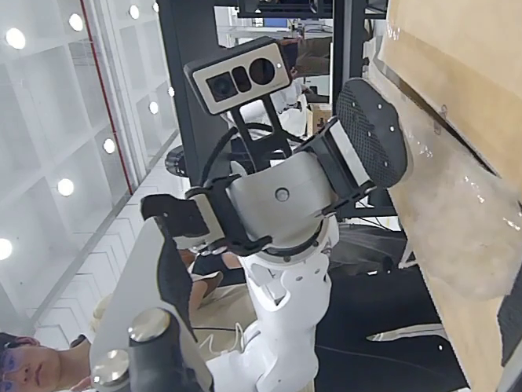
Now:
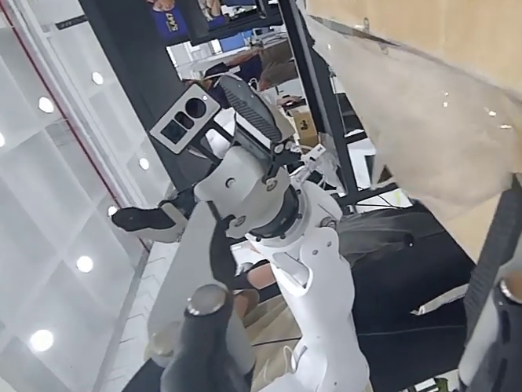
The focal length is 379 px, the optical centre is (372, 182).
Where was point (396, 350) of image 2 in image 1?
[345, 368]
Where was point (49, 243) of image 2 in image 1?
[37, 157]
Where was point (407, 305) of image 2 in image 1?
[366, 329]
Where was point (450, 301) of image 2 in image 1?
[409, 335]
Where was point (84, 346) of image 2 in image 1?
[38, 266]
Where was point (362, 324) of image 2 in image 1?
[321, 338]
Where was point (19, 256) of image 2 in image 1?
[4, 160]
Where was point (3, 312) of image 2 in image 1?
out of view
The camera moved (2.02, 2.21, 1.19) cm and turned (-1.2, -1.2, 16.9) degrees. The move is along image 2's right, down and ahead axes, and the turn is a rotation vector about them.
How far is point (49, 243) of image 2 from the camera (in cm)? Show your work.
In image 1: (37, 157)
Lens distortion: too large to triangulate
Depth ≈ 392.8 cm
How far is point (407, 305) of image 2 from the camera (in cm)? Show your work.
In image 1: (366, 329)
Lens distortion: small
Corrected for the turn = (366, 329) rotated by (1.2, 1.2, -16.9) degrees = (415, 314)
Parallax in y = 314 - 305 = 9 px, too small to triangulate
Depth ≈ 83.7 cm
